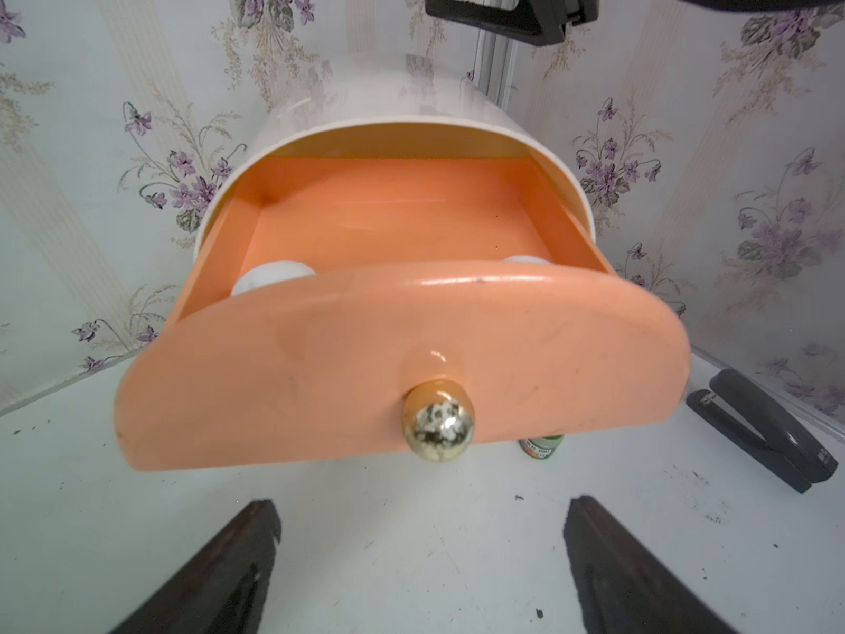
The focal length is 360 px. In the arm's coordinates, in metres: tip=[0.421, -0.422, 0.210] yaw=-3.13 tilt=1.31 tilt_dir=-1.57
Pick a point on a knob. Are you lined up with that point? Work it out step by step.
Knob: at (437, 427)
Going straight down, the gripper lands: below the picture
Offset right in the picture ≈ 0.003 m
Offset up in the picture ≈ 0.018 m
Picture right, in the arm's axes = (cos(yaw), sin(yaw)) = (cos(-3.13), sin(-3.13)) = (-1.000, -0.012)
Picture up, in the arm's axes = (-sin(yaw), cos(yaw)) = (0.012, -1.000)
Move = offset right · picture right + offset up · picture up = 0.003 · (-1.000, -0.012) + 0.018 · (0.012, -1.000) = (-0.003, -0.018) m
New position = tip + move = (0.421, -0.422) + (-0.003, -0.018) = (0.418, -0.440) m
Length of the move = √((-0.003)² + (-0.018)²) = 0.018 m
Lined up (within 0.02 m)? 0.018 < 0.02, so yes
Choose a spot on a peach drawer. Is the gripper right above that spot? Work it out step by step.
Peach drawer: at (407, 351)
Going straight down, the gripper lands: below the picture
Offset right in the picture ≈ -0.006 m
Offset up in the picture ≈ 0.029 m
Picture right, in the arm's axes = (cos(yaw), sin(yaw)) = (cos(-3.13), sin(-3.13)) = (-1.000, -0.012)
Picture up, in the arm's axes = (-sin(yaw), cos(yaw)) = (0.012, -1.000)
Move = offset right · picture right + offset up · picture up = -0.006 · (-1.000, -0.012) + 0.029 · (0.012, -1.000) = (0.006, -0.029) m
New position = tip + move = (0.421, -0.422) + (0.006, -0.029) = (0.427, -0.451) m
Length of the move = √(0.006² + (-0.029)²) = 0.030 m
Lined up (within 0.02 m)? 0.030 ≥ 0.02, so no
